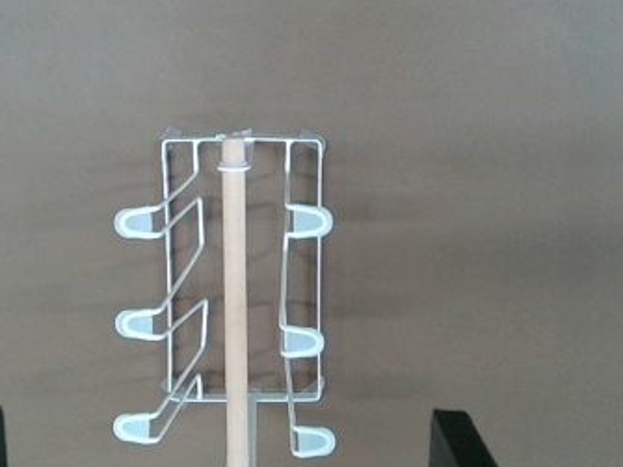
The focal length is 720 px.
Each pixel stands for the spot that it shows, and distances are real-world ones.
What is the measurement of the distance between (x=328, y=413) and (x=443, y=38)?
340 mm

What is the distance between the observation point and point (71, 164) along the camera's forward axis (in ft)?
1.952

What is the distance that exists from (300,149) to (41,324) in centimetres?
27.2

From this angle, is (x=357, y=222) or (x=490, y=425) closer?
(x=357, y=222)

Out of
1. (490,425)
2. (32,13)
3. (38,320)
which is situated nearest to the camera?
(32,13)

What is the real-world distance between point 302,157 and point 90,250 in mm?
199

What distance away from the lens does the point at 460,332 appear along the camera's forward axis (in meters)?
0.646

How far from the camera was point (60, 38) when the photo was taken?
0.573 metres

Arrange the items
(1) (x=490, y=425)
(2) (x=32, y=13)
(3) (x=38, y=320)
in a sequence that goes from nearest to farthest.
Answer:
(2) (x=32, y=13) → (3) (x=38, y=320) → (1) (x=490, y=425)

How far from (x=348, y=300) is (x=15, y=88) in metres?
0.335

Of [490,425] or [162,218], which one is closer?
[162,218]

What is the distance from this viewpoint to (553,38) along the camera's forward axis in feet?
1.964

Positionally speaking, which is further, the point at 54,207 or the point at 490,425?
the point at 490,425

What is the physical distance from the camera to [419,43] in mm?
593

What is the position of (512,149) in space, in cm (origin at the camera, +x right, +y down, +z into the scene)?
(16.8, -7.1, 61.6)

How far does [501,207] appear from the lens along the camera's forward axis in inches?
24.64

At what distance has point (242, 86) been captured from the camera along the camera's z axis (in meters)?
0.591

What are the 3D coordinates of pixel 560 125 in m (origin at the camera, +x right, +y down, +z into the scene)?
(0.208, -0.091, 0.614)

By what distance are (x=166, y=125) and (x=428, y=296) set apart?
0.269 meters

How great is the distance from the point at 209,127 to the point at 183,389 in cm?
23.1

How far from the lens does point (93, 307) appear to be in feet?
2.041

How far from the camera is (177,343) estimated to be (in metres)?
0.630

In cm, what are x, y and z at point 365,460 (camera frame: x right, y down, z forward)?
(4.7, 20.2, 66.6)
